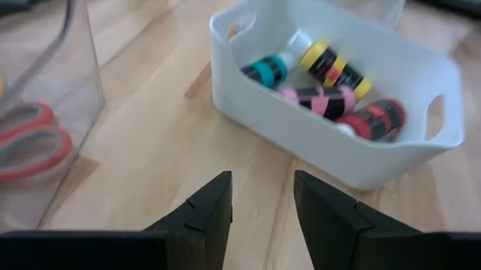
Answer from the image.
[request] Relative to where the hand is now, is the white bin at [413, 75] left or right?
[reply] I'd say right.
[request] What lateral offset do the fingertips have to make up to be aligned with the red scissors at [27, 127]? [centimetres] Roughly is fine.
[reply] Looks like 17 cm left.
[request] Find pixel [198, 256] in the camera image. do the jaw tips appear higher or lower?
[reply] The jaw tips are higher in the camera image.
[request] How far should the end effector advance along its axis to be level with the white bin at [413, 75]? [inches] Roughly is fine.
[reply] Something like 6 in.
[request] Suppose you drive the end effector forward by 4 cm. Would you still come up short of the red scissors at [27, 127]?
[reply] yes
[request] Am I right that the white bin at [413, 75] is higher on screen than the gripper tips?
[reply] Yes.
